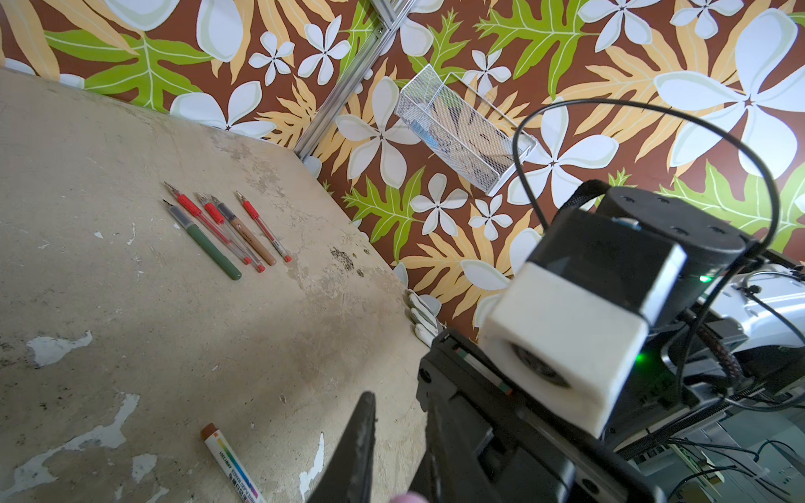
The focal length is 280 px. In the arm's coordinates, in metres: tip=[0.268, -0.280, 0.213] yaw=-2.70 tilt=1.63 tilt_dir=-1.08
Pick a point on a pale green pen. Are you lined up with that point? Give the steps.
Pale green pen: pixel (177, 212)
Going straight down, the gripper lands at: (401, 408)
Gap right in the image ≈ -0.193 m
Gap up in the image ≈ 0.256 m
Image right, in the arm's axes = (cos(yaw), sin(yaw)) = (cos(-2.70), sin(-2.70)) = (-0.904, -0.427)
Image up, in the arm's axes = (-sin(yaw), cos(yaw)) = (0.427, -0.904)
Move = gap right × image right + gap up × image up = -0.193 × (-0.904, -0.427) + 0.256 × (0.427, -0.904) = (0.284, -0.149) m
Goal = tip + move = (0.268, -0.280) + (0.284, -0.149) = (0.552, -0.429) m
Length of the move = √(0.284² + (-0.149)²) = 0.321 m
Lined up (within 0.02 m)? 0.321 ≥ 0.02, so no
